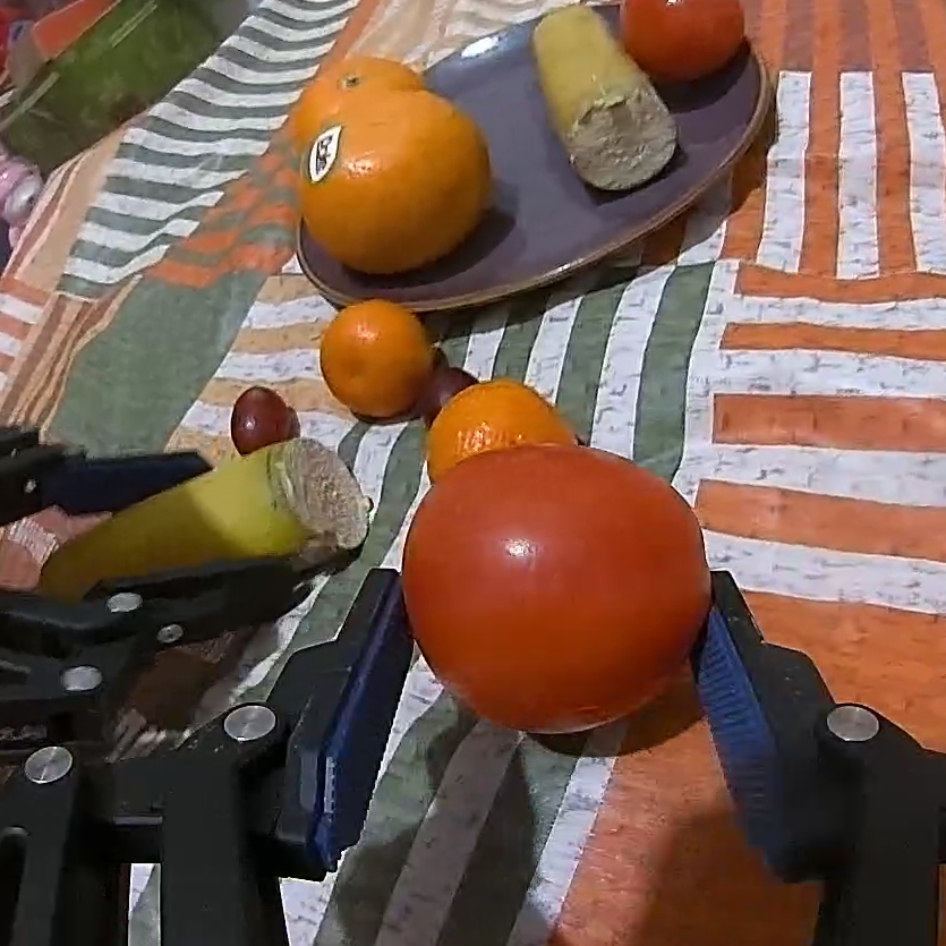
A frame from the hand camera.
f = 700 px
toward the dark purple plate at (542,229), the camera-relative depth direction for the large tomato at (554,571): farther
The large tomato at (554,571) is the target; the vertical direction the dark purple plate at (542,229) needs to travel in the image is down.
